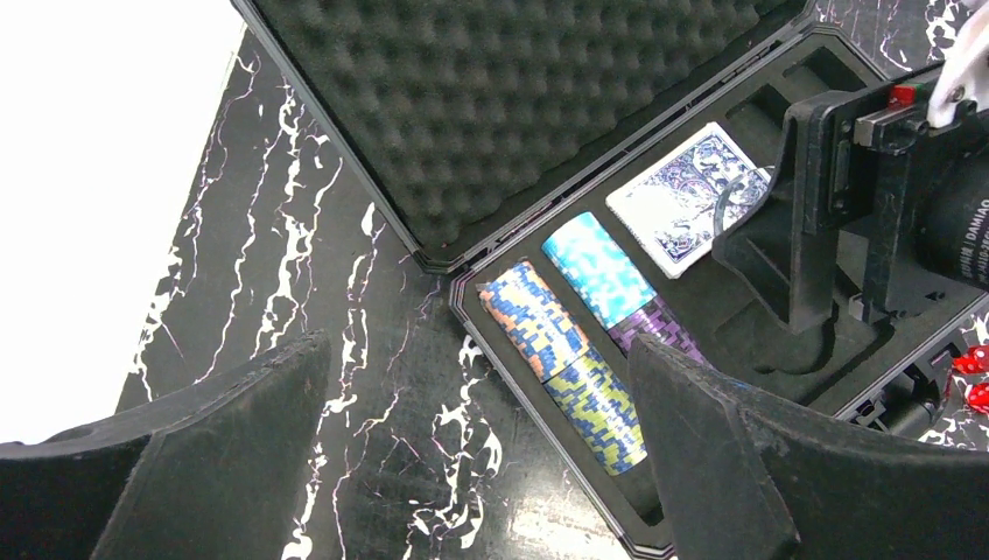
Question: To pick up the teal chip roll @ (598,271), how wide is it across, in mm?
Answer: That'd be about 38 mm.

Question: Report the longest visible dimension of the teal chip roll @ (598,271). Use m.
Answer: I'd put the teal chip roll @ (598,271) at 0.068 m.

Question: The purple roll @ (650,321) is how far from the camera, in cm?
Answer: I'd estimate 29.7 cm.

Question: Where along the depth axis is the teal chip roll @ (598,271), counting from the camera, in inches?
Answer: It's about 12.1 in away.

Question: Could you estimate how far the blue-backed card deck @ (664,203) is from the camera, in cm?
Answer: 32.0 cm.

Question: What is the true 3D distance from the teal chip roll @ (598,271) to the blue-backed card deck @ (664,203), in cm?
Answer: Looks like 6.3 cm.

